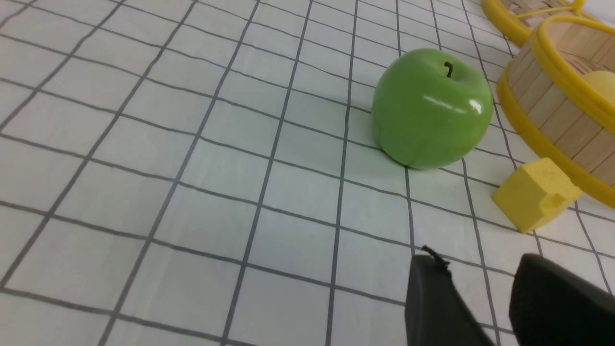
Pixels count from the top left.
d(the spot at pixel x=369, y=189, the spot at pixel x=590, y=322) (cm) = 20
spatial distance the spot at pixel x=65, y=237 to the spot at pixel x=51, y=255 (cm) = 1
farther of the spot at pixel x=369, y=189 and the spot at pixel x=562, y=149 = spot at pixel x=562, y=149
